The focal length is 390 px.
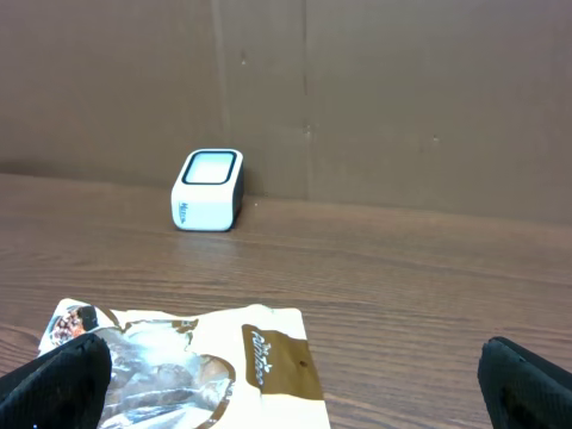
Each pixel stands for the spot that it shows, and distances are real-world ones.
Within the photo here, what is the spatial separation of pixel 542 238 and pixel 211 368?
18.30 inches

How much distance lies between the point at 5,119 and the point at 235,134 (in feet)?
1.716

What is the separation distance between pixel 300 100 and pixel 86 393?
1.823 ft

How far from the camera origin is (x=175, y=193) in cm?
55.0

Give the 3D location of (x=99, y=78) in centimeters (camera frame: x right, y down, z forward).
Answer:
(-33.2, -24.4, 69.4)

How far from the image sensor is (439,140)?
21.86 inches

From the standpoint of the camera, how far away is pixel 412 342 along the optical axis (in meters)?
0.350

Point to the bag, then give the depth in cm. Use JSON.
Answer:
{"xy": [302, 399], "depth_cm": 29.2}

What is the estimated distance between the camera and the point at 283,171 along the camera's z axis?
0.651 m

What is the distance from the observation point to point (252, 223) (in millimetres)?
583

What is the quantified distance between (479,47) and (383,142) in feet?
0.576

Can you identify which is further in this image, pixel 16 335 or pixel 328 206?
pixel 328 206

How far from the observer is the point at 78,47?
2.240ft

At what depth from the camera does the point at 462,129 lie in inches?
21.25

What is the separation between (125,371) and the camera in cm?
30.1

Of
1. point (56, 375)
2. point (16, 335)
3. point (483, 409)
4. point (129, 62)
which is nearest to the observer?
point (56, 375)

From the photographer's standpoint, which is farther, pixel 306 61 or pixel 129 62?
pixel 129 62

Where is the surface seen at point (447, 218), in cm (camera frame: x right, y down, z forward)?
(24.3, 0.6, 57.3)

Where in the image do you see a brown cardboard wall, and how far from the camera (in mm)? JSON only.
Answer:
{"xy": [395, 97], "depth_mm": 551}
